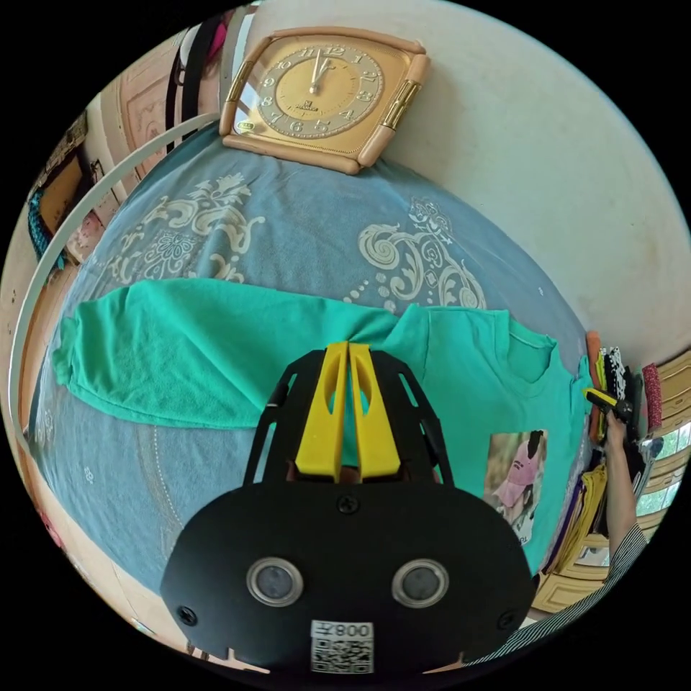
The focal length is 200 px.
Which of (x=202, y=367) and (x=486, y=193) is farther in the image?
(x=486, y=193)

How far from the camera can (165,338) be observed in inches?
7.81

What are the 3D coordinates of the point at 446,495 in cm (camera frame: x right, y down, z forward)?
(3.0, 4.3, 4.7)

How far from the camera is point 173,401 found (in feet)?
0.584

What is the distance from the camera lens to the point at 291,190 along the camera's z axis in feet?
0.996

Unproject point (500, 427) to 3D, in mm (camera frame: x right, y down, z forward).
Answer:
(273, 134, 285)

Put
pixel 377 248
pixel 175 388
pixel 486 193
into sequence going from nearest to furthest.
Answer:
pixel 175 388
pixel 377 248
pixel 486 193

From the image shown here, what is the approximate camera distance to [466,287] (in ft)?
1.127

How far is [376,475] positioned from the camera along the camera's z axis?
0.199 ft

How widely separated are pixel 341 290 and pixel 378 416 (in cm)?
22.9

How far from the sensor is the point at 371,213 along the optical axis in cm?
33.2

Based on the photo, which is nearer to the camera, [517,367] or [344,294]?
[344,294]

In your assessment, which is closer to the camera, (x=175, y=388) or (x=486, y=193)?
(x=175, y=388)

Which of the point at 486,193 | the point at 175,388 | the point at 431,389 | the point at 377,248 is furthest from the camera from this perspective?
the point at 486,193

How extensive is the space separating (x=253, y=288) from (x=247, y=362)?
96 mm

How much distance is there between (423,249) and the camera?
34.0 centimetres

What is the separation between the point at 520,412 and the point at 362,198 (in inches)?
20.91

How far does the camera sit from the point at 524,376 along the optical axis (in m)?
0.332

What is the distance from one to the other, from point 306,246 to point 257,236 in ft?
0.261

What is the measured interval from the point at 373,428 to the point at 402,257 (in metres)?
0.324

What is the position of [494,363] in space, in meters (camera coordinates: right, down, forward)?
(0.263, 0.021, 0.308)

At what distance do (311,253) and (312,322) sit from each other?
11.7 centimetres

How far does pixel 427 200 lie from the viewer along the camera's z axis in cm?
39.3
